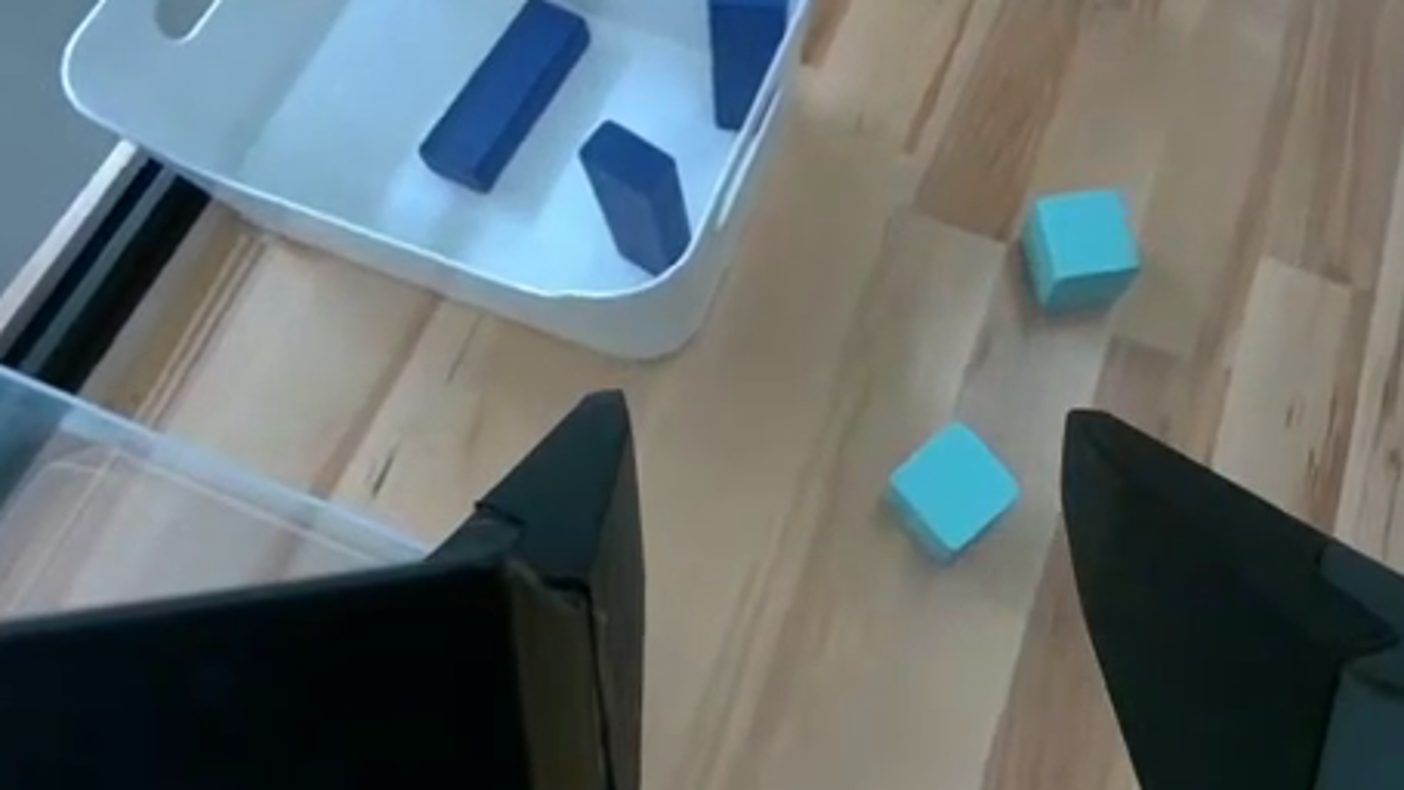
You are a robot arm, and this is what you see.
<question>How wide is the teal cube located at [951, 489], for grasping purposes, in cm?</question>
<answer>3.4 cm</answer>
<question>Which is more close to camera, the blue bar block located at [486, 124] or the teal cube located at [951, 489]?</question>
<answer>the teal cube</answer>
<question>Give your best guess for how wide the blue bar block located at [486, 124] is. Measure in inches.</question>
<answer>1.0 in</answer>
